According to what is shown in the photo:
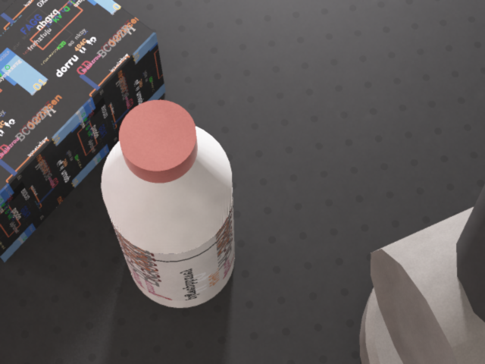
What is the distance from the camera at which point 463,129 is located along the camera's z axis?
0.574 m

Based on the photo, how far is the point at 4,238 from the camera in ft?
1.725

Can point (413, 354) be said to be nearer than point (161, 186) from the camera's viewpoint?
No

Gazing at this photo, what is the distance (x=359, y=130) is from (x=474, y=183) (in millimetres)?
69

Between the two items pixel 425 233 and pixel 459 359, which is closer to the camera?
pixel 459 359

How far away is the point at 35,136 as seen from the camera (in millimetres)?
498

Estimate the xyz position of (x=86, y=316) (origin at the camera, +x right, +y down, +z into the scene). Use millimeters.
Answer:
(-81, 70, 536)

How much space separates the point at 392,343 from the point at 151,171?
0.553 feet

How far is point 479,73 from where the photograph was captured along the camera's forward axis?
58.6cm

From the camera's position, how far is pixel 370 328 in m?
0.500

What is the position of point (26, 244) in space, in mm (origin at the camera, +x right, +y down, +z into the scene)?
(-115, 33, 551)

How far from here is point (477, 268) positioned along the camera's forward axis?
36.9cm

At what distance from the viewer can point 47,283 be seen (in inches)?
21.37

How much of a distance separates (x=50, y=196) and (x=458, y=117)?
0.748ft

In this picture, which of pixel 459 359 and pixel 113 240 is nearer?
pixel 459 359

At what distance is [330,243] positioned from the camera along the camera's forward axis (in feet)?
1.806

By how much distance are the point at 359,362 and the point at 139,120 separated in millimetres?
198

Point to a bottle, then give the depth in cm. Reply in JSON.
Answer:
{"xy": [171, 205], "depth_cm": 42.0}
